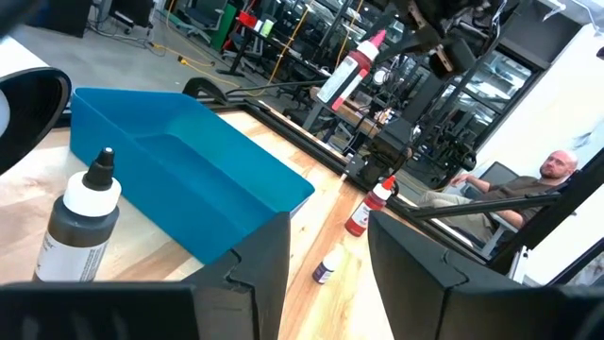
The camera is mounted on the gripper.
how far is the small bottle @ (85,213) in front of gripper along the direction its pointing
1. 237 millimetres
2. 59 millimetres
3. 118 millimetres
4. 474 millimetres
2
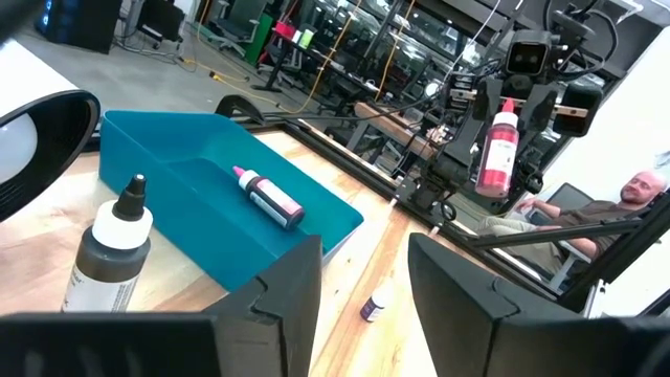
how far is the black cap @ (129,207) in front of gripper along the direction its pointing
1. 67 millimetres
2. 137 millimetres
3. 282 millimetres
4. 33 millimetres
1
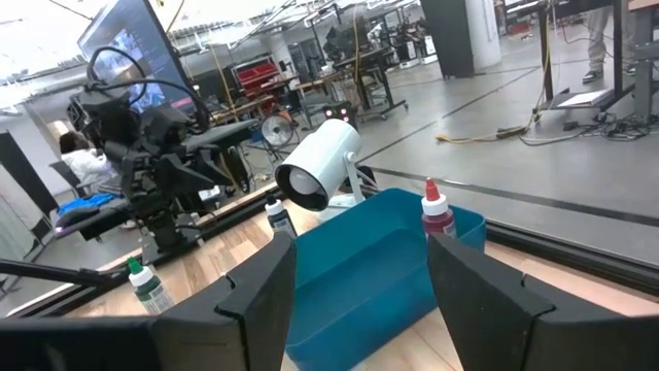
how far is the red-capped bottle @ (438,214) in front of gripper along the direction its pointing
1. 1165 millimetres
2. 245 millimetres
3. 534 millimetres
2
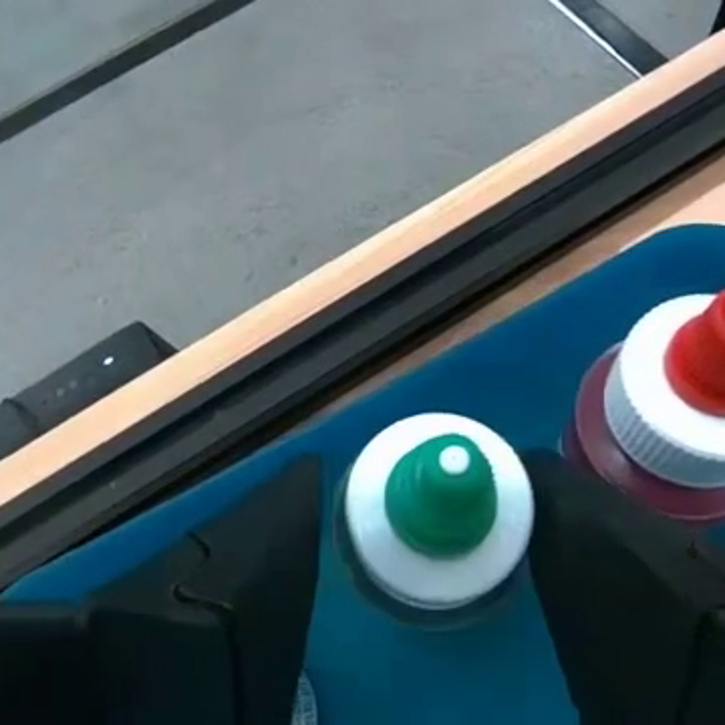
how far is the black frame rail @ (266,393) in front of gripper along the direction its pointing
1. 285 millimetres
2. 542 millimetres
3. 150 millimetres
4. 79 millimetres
4
